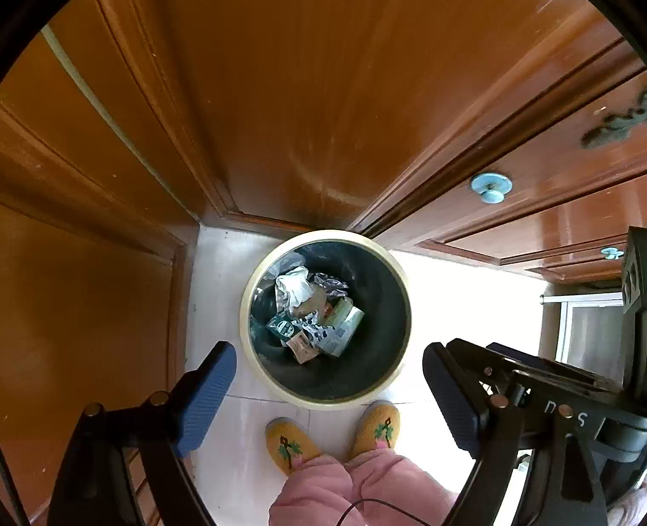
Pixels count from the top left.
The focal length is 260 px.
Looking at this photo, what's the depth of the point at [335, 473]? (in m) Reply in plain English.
In this image, the depth of the point at [335, 473] is roughly 0.426 metres.
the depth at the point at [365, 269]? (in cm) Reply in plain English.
The estimated depth of the point at [365, 269] from the camera is 42.8 centimetres.
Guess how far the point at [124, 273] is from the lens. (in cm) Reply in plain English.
The camera sees the point at [124, 273] at a depth of 24.1 centimetres.
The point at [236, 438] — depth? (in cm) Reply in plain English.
The point at [236, 438] has a depth from the camera of 47.7 centimetres.
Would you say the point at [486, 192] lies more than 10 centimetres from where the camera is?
Yes.
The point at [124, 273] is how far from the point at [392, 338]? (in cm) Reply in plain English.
The point at [124, 273] lies at a distance from the point at [392, 338] of about 37.9 centimetres.
